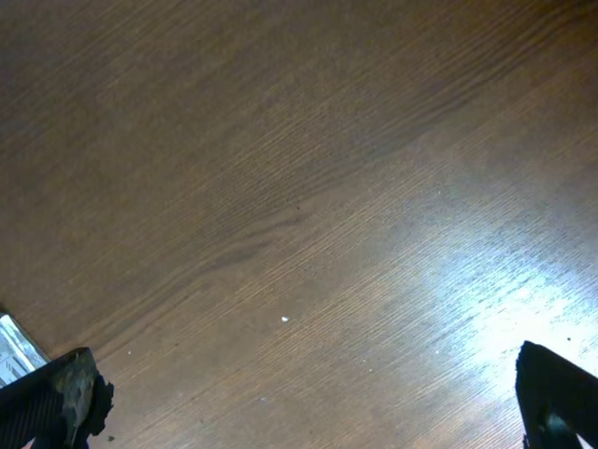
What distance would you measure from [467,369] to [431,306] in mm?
67

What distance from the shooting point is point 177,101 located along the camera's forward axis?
309 millimetres

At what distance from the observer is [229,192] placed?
0.320 m

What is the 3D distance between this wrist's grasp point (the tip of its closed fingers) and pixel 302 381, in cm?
26.7

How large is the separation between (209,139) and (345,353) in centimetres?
20.9

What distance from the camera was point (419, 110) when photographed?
0.321 metres

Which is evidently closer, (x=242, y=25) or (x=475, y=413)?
(x=242, y=25)

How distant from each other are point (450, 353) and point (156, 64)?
0.336 m

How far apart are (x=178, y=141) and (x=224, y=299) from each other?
0.132 metres

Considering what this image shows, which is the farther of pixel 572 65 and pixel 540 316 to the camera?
pixel 540 316

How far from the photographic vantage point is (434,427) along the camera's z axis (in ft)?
1.168

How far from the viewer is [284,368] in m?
0.341

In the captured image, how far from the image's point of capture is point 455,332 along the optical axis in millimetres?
346

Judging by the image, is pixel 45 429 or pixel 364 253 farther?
pixel 364 253

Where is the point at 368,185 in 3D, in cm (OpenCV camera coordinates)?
(5.5, -3.1, 32.6)

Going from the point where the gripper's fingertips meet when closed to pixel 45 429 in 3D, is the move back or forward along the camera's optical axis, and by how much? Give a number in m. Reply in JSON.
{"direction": "back", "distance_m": 0.022}

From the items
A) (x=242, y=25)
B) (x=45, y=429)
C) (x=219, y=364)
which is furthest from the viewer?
(x=219, y=364)

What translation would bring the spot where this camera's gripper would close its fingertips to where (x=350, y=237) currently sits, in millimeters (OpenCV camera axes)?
(44, -24, 236)

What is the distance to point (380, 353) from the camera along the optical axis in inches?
13.56

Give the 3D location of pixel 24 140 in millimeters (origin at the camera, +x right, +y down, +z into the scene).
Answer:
(-212, -65, 305)

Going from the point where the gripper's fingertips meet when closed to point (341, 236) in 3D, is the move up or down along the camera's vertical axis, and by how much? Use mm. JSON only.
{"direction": "up", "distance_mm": 25}

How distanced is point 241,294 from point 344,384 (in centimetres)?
11.8

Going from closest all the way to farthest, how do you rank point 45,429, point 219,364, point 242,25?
point 45,429, point 242,25, point 219,364

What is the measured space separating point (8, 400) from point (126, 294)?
0.904 ft

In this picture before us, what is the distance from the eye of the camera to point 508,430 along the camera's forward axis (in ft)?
1.183

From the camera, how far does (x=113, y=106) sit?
0.306 m

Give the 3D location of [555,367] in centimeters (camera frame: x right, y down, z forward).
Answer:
(5.0, 2.8, 8.0)
